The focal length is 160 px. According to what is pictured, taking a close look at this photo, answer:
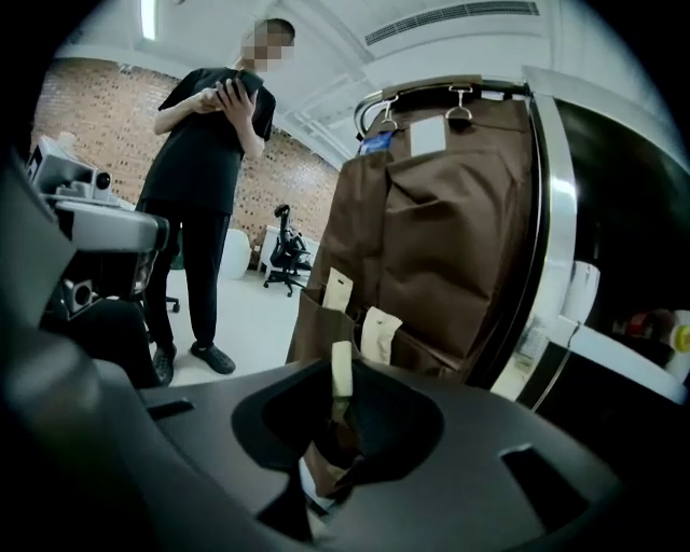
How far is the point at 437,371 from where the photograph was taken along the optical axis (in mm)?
134

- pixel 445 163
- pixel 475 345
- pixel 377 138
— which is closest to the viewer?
pixel 445 163

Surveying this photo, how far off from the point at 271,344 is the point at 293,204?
8.843 ft

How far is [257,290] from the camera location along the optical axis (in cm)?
208.9

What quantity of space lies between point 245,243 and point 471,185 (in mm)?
2707

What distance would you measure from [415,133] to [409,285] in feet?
0.456

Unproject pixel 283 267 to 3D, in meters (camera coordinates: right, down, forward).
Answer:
(-0.933, -0.106, 2.388)

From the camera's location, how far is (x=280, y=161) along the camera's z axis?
8.202 feet

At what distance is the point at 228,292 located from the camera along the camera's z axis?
5.664ft

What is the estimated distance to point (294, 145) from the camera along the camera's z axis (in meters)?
2.520

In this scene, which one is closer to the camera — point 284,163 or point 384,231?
point 384,231

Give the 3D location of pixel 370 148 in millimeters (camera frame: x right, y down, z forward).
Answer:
(29, -143, 156)

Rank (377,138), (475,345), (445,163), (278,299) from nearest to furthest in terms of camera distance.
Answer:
1. (445,163)
2. (475,345)
3. (377,138)
4. (278,299)

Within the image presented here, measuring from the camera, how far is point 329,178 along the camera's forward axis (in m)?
3.223

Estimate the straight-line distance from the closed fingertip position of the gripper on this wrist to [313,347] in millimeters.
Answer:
164

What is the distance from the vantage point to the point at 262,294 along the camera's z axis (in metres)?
2.020

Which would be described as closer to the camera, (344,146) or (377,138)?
(377,138)

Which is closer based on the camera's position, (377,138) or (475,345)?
(475,345)

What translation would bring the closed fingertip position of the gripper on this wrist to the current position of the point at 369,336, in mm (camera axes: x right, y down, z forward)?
(33, 12, 56)

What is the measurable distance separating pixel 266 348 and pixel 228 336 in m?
0.320

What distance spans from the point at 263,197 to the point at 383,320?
10.447 ft

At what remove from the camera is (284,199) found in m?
2.838

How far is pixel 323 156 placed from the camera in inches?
112.77

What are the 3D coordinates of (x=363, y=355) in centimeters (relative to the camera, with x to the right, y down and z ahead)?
(2.1, 8.5, 16.2)

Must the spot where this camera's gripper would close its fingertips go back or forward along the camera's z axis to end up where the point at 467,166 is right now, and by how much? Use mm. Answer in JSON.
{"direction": "back", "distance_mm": 21}

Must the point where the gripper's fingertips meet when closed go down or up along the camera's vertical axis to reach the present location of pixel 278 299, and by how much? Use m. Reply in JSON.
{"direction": "down", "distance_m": 0.269}

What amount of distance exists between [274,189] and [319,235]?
1378 millimetres
